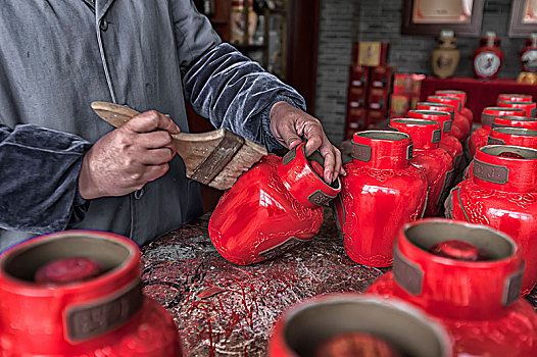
> Does the jar neck at 454,273 have a width larger than 2 in? (yes/no)
Yes.
> how big is the red jar in background at 378,195 lengthwise
Answer in inches. Use a full sentence.
The object referred to as the red jar in background at 378,195 is roughly 6.9 in long.
> The wooden brush at 199,149 is how far from the jar neck at 454,273 (inches)? Use a full sentence.
The vector from the jar neck at 454,273 to the wooden brush at 199,149 has a length of 15.3 in.
> Which has the larger depth value, the jar neck at 454,273 or the wooden brush? Use a full sentence.
In terms of distance to the camera, between the jar neck at 454,273 and the wooden brush the larger belongs to the wooden brush.
> Is the red jar in background at 378,195 more than 2 in in width? (yes/no)
Yes.
> camera to the red jar in background at 378,195 distance pls
Answer in inches. Use a full sentence.
Relative to the camera, the red jar in background at 378,195 sits at a depth of 34.2 in.
